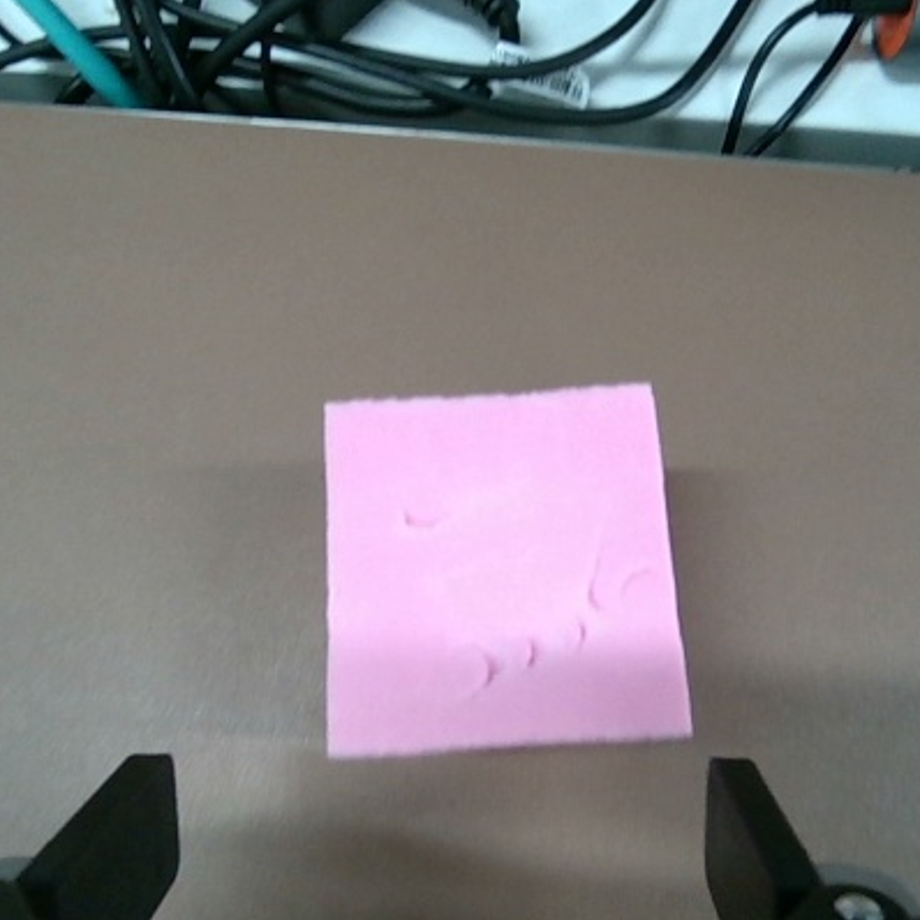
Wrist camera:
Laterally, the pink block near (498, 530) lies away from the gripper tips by 1.0 centimetres to the right.
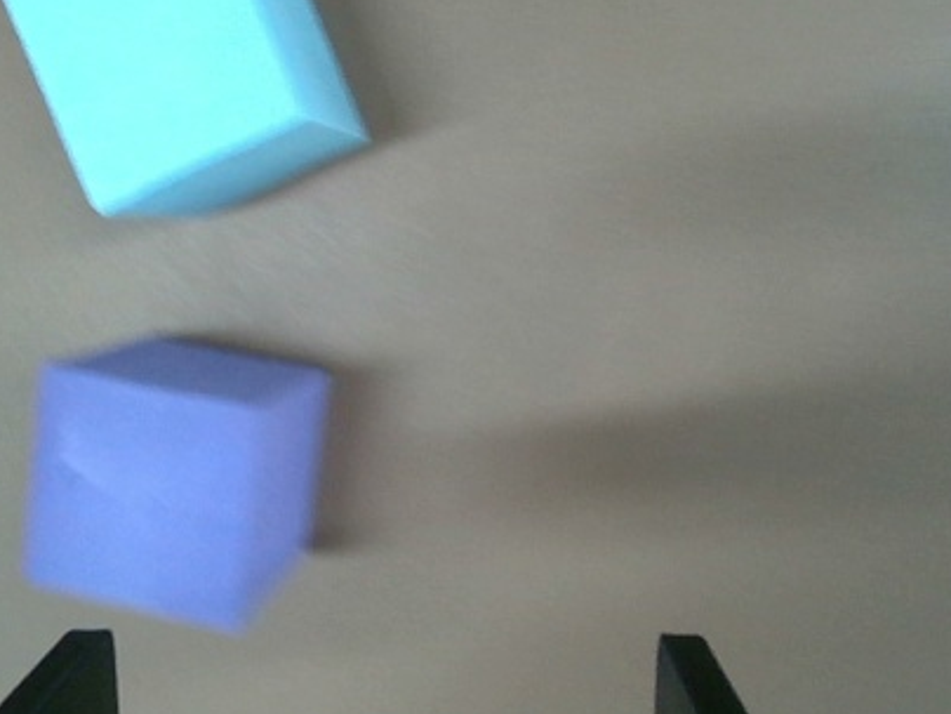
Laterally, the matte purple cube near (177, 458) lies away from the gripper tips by 5.6 centimetres to the left.
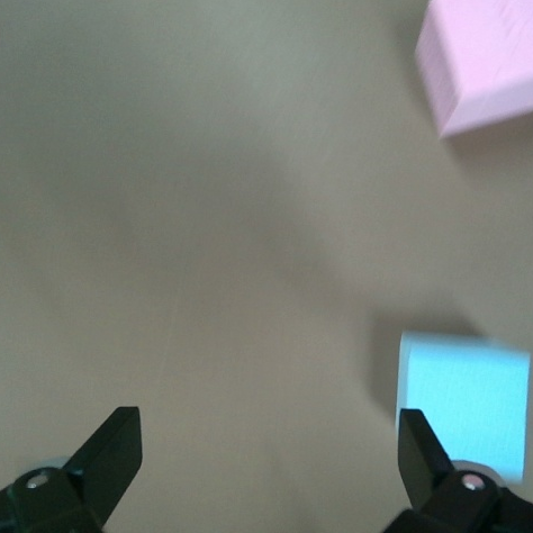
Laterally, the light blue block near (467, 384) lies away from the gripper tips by 9.8 centimetres to the right.
